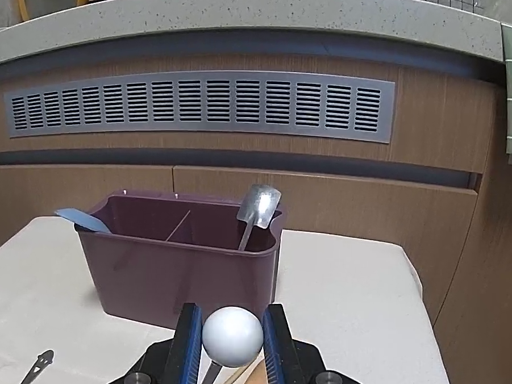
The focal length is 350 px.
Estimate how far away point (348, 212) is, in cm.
46.4
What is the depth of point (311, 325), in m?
0.334
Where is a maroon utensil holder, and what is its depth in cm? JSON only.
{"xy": [169, 252], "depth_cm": 28.4}
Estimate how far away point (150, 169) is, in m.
0.494
